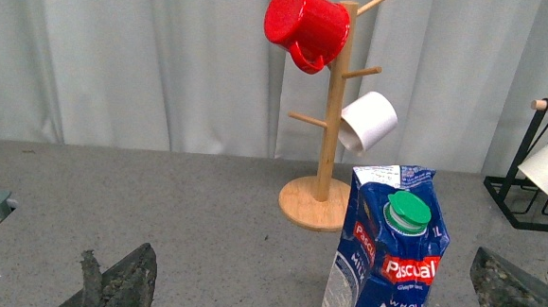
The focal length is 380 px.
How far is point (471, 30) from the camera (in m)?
0.578
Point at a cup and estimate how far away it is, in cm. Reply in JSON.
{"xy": [369, 117], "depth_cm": 50.7}
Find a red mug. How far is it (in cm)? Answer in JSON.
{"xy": [305, 23], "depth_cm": 38.5}
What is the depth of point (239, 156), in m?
0.706
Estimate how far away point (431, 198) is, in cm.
28.0
